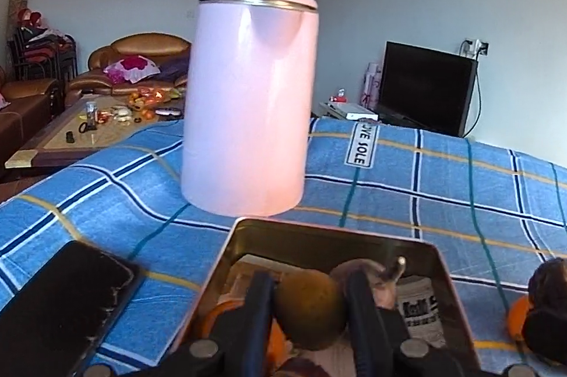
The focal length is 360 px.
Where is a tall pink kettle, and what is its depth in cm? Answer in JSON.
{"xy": [253, 54], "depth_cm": 28.5}
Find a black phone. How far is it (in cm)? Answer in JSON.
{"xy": [49, 330], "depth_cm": 16.2}
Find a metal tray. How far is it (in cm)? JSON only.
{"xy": [307, 246], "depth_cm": 26.3}
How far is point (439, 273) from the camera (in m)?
0.233
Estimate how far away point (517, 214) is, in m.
0.414
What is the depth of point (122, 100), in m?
1.896
